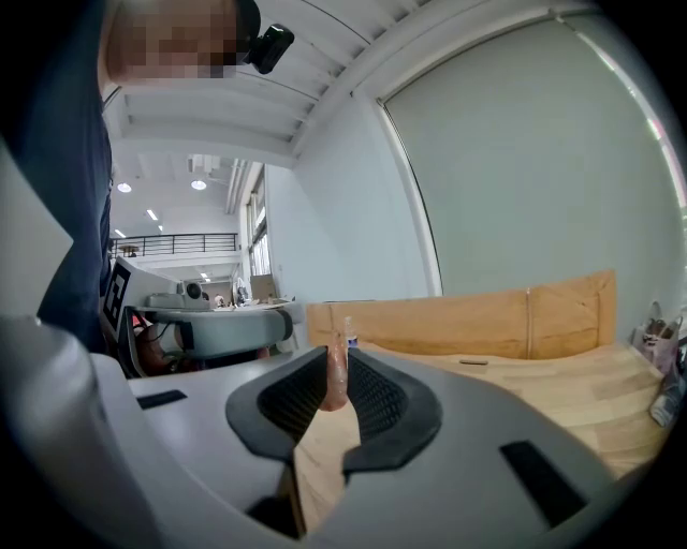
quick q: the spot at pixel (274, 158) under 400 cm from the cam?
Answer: Yes
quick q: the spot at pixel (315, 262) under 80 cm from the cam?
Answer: No
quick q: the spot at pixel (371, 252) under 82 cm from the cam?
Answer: No
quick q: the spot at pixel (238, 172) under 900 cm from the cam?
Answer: Yes
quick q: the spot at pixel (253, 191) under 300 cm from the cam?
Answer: No
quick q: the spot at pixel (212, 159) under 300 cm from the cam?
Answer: No
